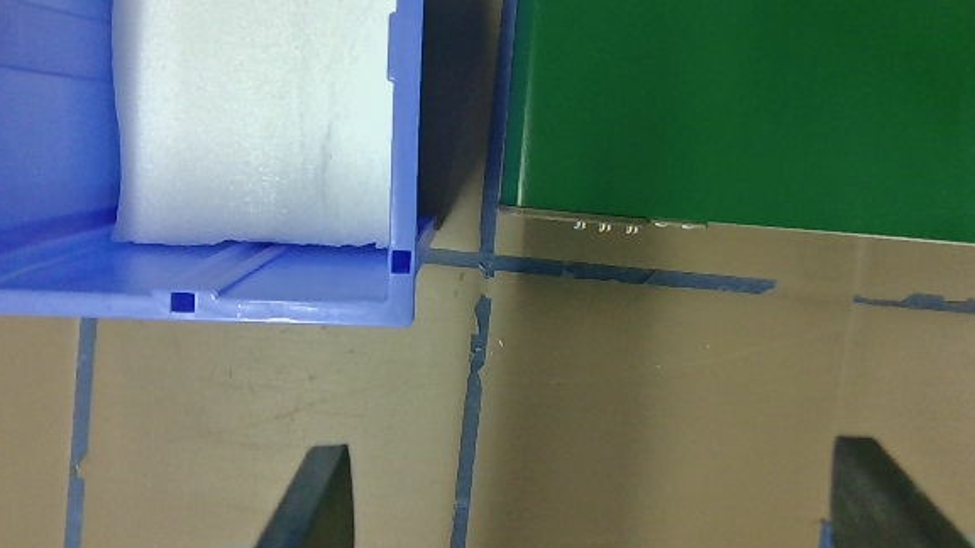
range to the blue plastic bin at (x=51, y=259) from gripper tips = 13.5 inches.
